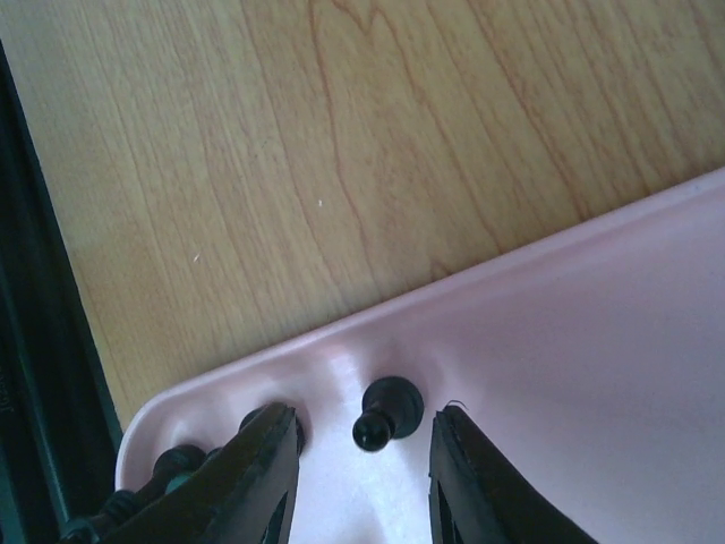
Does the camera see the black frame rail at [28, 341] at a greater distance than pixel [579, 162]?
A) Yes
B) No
A) Yes
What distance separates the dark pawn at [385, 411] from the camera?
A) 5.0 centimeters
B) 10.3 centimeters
B) 10.3 centimeters
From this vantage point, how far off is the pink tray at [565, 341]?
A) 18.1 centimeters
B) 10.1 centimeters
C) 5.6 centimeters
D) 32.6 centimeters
B) 10.1 centimeters
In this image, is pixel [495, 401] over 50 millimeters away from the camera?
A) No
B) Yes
B) Yes
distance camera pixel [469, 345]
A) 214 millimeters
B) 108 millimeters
B) 108 millimeters
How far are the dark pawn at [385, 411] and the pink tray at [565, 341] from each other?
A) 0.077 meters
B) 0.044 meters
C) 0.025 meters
B) 0.044 meters
